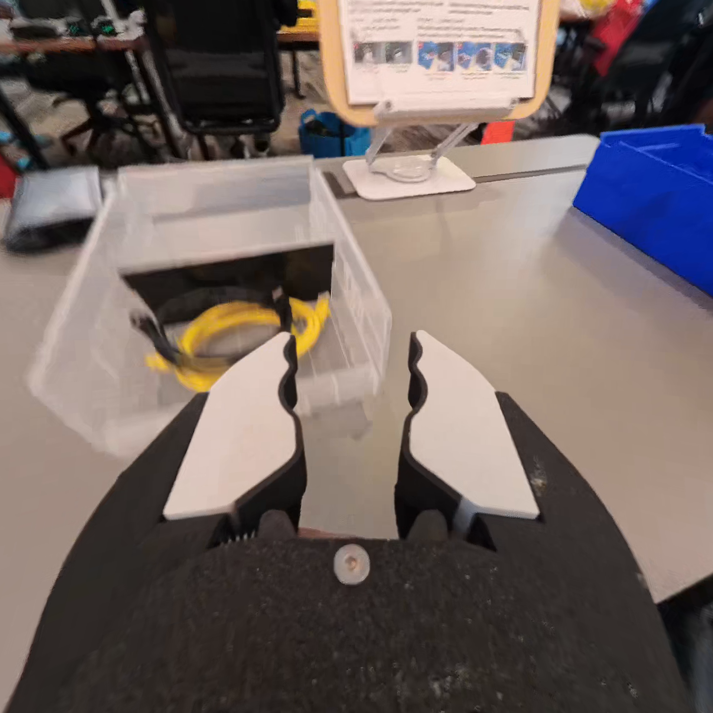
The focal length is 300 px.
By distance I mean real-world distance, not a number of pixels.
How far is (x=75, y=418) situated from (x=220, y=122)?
1.877 m

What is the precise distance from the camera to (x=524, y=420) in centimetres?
8.1

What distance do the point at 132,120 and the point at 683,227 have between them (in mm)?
2152

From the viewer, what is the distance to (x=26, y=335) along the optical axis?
0.316m

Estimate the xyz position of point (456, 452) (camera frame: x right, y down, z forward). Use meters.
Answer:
(0.024, 0.023, 0.072)

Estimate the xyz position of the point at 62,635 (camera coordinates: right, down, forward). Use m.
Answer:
(-0.044, 0.042, 0.045)

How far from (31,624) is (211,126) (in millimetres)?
1922

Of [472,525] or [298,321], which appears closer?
[472,525]

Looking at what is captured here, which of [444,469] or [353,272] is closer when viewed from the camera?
[444,469]

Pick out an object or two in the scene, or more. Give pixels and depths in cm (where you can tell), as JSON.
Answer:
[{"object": "clear plastic bin", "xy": [347, 293]}, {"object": "coiled yellow ethernet cord", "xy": [247, 320]}, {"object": "switch", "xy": [216, 277], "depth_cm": 29.3}, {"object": "grey table", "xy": [482, 308], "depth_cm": 35.8}, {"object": "instruction sheet", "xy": [436, 69], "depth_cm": 40.6}]

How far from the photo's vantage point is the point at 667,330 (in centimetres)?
34.2

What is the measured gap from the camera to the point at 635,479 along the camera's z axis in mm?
240

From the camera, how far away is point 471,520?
6.2 cm

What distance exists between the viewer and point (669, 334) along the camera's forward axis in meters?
0.338

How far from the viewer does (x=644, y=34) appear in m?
1.814

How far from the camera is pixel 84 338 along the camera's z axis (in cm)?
20.8

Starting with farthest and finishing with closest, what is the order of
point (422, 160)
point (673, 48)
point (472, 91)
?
point (673, 48) → point (422, 160) → point (472, 91)

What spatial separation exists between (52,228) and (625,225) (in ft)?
2.644
